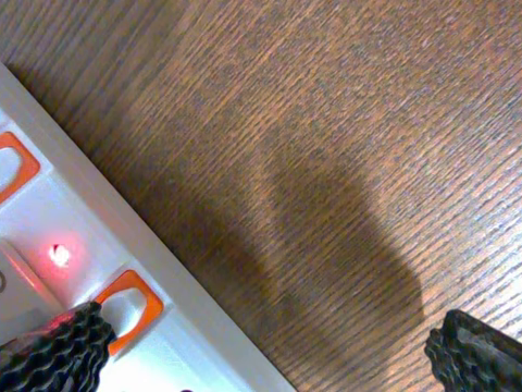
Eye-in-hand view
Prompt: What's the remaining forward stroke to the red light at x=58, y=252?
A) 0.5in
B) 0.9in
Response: A

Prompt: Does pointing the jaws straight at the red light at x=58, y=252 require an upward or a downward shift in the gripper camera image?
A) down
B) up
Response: B

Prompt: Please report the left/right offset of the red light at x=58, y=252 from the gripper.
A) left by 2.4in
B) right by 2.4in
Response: A

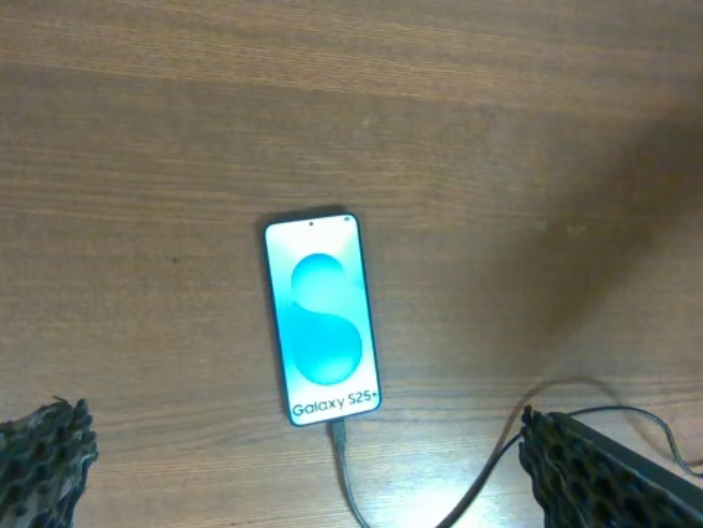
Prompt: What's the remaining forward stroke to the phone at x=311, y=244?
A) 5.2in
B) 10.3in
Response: B

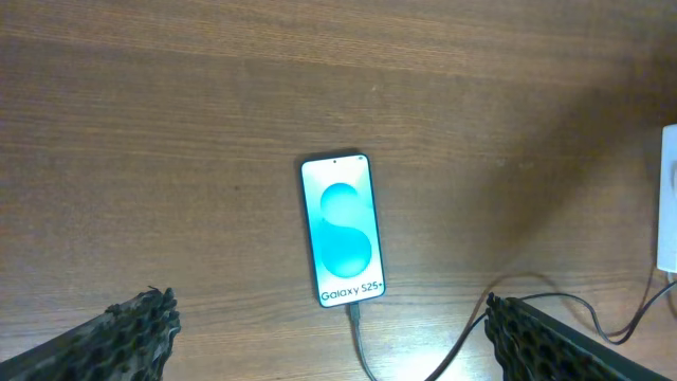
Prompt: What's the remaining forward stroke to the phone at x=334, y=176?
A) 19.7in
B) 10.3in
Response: B

